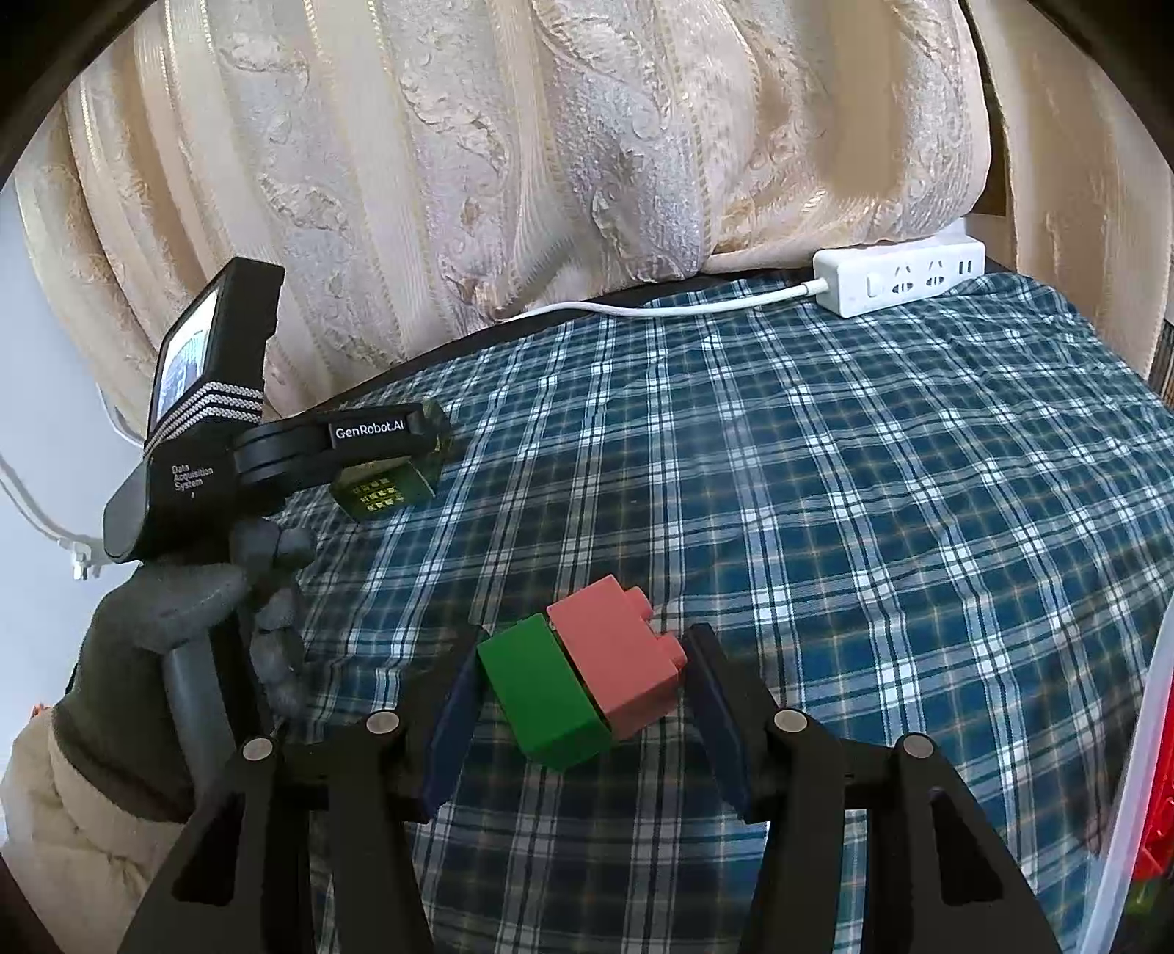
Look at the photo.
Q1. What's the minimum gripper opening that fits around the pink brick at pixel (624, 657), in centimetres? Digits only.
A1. 2.0

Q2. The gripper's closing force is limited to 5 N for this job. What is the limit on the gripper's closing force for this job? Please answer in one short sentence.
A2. The gripper's closing force is limited to 5 N.

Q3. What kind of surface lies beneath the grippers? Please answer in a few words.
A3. A plaid cloth

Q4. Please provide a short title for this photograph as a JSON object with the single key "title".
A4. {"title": "Handling Toy Blocks with Hand-Held Grippers"}

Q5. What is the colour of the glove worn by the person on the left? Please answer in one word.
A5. Grey

